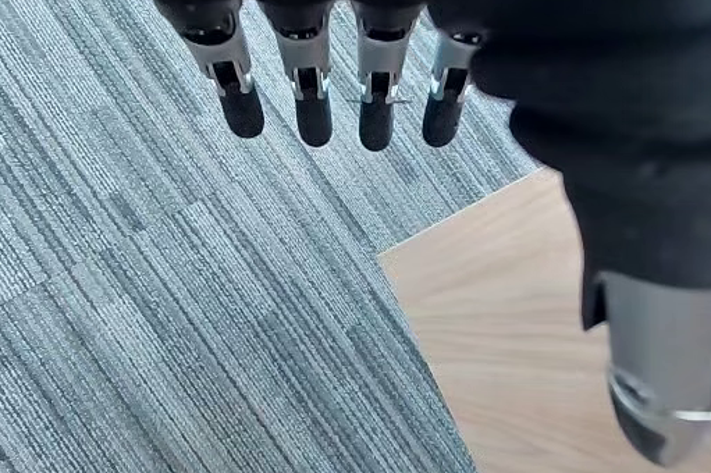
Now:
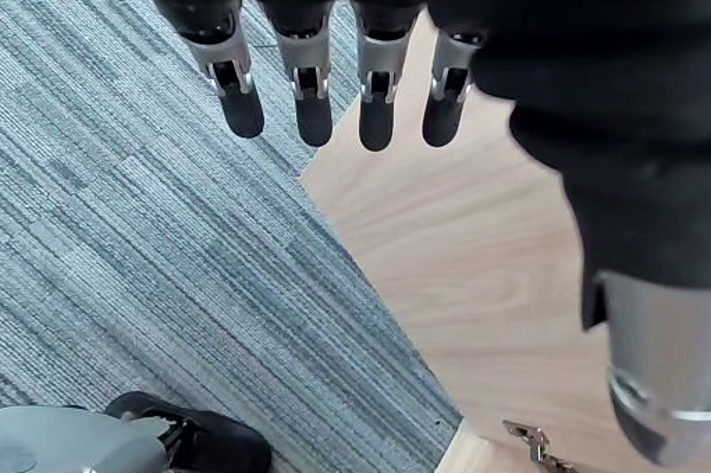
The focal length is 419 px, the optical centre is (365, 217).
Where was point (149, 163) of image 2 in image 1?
[216, 212]
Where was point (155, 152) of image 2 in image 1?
[224, 200]
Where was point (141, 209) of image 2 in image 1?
[197, 263]
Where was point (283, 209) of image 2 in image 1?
[350, 284]
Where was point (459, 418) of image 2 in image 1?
out of view
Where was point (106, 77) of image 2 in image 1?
[189, 111]
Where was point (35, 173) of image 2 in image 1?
[92, 206]
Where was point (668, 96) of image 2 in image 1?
on the gripper
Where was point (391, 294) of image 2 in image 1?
[471, 420]
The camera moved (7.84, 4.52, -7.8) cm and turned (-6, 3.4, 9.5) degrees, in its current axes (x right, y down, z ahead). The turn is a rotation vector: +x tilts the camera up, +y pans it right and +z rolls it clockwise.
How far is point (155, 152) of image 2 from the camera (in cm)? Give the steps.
Same point in image 1: (224, 200)
Lens distortion: small
With the camera's turn undone = (224, 200) rotated by (6, -3.4, -9.5) degrees = (190, 181)
Shift in x = 190 − 155 = 35 px
Pixels from centre = 190 − 365 = -175 px
Depth = (focal length × move right − pixels from centre × move ahead) ÷ shift = (419 × 7.84 − (-175) × (-7.8)) ÷ 35 = (3284.96 − 1365) ÷ 35 = 1919.96 ÷ 35 = 54.9 cm
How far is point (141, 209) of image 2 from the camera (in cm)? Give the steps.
Same point in image 1: (197, 263)
Lens distortion: small
With the camera's turn undone = (197, 263) rotated by (6, -3.4, -9.5) degrees = (176, 249)
Shift in y = 249 − 209 = 40 px
Pixels from centre = 249 − 217 = 32 px
Depth = (focal length × move down − pixels from centre × move ahead) ÷ shift = (419 × 4.52 − 32 × (-7.8)) ÷ 40 = (1893.88 − (-249.6)) ÷ 40 = 2143.48 ÷ 40 = 53.6 cm
